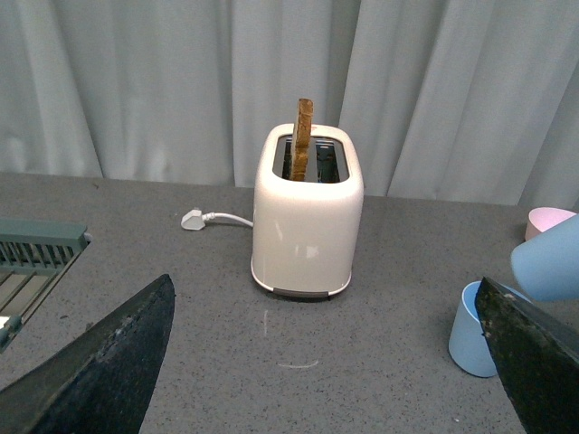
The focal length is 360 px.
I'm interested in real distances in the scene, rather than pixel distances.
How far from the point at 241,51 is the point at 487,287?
0.596 m

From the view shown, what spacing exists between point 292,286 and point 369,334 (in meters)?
0.111

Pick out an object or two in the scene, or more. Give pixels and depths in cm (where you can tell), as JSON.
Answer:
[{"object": "held cup", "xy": [548, 262]}, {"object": "green rack", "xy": [36, 262], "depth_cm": 58.7}, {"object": "white plug", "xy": [193, 219], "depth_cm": 59.1}, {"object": "standing cup", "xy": [471, 329], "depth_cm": 37.1}]

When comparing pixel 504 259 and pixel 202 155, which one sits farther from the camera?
pixel 202 155

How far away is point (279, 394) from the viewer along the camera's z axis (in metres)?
0.370

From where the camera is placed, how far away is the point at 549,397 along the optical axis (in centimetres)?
7.4

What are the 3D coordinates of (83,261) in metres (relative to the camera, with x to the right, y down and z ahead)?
(-0.300, 0.058, 0.525)

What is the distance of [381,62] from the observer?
1.922 ft

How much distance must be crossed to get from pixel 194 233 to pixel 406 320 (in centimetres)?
34.9

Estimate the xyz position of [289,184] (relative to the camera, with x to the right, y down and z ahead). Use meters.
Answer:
(0.001, -0.041, 0.398)

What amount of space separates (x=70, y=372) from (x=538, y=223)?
0.727 meters

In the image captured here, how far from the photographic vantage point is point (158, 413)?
0.348 metres

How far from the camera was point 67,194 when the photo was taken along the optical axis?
67.7 centimetres

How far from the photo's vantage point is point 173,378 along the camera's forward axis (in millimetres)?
378

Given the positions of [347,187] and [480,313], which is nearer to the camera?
[480,313]

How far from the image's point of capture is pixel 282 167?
440 mm

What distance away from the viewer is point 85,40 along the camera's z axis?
23.72 inches

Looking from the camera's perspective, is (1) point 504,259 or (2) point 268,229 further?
(1) point 504,259
